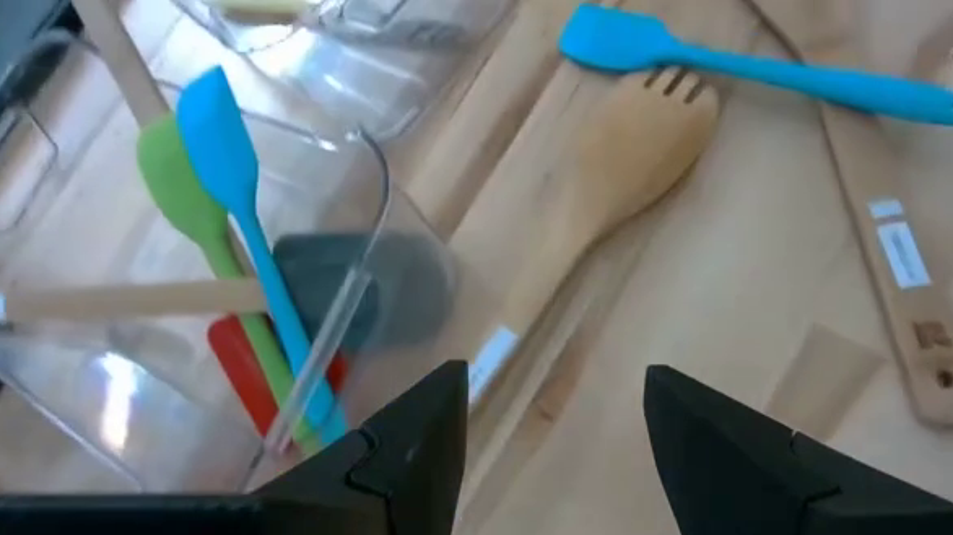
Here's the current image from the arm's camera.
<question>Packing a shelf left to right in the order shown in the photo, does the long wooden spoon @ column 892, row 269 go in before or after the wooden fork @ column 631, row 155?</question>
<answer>After.</answer>
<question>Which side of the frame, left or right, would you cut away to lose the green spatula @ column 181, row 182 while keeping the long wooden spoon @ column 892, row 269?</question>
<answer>Left.</answer>
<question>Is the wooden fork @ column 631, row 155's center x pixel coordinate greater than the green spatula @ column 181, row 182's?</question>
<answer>Yes.</answer>
